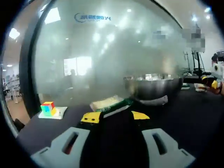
Estimate how far the spot at (x=120, y=125) lies from the spot at (x=163, y=124) in the physical scene. A rough figure will do. I'd say 135 mm.
what is distance between the spot at (x=127, y=26) and the spot at (x=81, y=49)
A rough figure will do. About 373 mm, straight-line.
Estimate depth: the spot at (x=89, y=90). A rough figure will do. That's 365 mm.
Depth check: is the spot at (x=163, y=124) in front of the spot at (x=110, y=70) from the camera's point of view? Yes or no? Yes.
How far is the spot at (x=89, y=90) located from the spot at (x=64, y=120)? A rough figure will do. Looks like 201 mm.
Could you estimate how far the spot at (x=81, y=49) is from the camera? A rough figure will do. Looks like 331 mm.
The spot at (x=127, y=26) or the spot at (x=120, y=125), which one's closer? The spot at (x=120, y=125), by the look of it.
How far from the camera would you say the spot at (x=64, y=120) is? A rough figure will do. It's 197 mm away.
